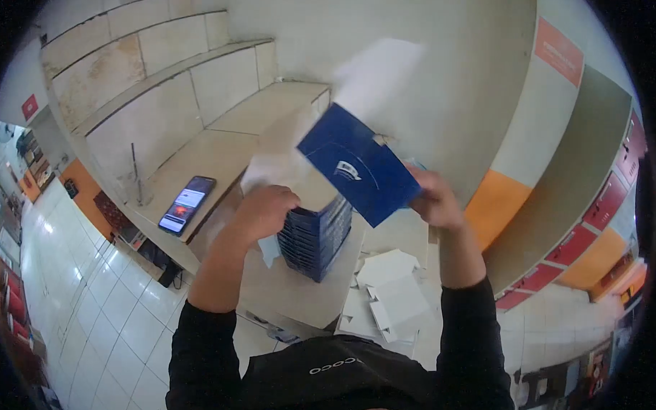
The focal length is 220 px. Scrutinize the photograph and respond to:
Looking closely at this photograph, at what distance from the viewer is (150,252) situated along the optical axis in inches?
50.14

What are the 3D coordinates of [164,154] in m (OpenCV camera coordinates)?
(-0.507, -0.162, 0.539)

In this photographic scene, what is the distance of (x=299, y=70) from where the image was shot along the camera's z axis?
94.4cm

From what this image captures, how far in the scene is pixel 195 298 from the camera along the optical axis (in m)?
0.280

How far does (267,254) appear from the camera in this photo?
1.624ft

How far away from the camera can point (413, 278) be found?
0.797 metres

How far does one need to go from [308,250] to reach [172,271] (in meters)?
1.368

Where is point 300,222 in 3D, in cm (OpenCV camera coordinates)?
(-5.3, 3.3, 41.6)

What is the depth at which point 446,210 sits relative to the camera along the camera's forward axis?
0.889 feet

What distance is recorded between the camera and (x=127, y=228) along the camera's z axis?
1.280 meters

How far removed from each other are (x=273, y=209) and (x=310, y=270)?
252mm

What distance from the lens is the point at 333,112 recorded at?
190 mm

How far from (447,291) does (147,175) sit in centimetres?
78.8

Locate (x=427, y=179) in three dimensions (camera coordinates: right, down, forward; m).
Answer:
(0.128, -0.033, 0.264)

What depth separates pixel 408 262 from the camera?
2.773ft
